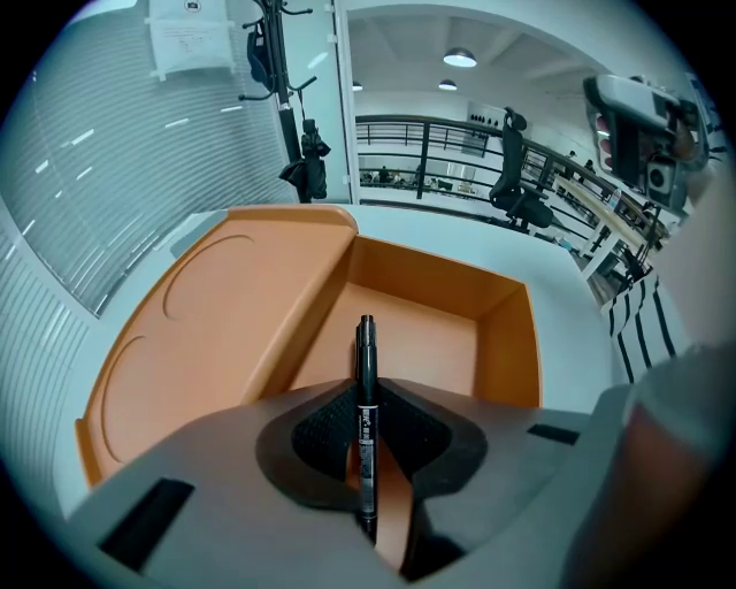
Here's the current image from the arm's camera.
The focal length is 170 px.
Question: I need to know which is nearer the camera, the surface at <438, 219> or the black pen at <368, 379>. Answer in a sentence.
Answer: In the depth comparison of the surface at <438, 219> and the black pen at <368, 379>, the closer one is the black pen at <368, 379>.

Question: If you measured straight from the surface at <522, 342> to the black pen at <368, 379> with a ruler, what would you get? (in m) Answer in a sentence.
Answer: Taking depth into account, the surface at <522, 342> and the black pen at <368, 379> are 0.096 m apart.

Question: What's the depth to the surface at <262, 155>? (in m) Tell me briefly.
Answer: The depth of the surface at <262, 155> is 0.631 m.

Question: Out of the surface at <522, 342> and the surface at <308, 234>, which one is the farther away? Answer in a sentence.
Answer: For the surface at <522, 342> versus the surface at <308, 234>, the deeper object is the surface at <308, 234>.

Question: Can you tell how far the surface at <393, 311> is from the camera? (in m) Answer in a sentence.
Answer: The z-distance from the camera to the surface at <393, 311> is 0.146 m.

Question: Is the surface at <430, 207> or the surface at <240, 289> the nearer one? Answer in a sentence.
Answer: In the comparison between the surface at <430, 207> and the surface at <240, 289>, the closer to the camera is the surface at <240, 289>.

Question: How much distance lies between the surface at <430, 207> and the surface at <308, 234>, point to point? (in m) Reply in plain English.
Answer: Straight-line distance, the surface at <430, 207> to the surface at <308, 234>: 2.040 m.

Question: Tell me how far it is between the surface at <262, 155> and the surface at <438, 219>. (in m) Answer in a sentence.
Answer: A straight line from the surface at <262, 155> to the surface at <438, 219> would be 0.905 m long.

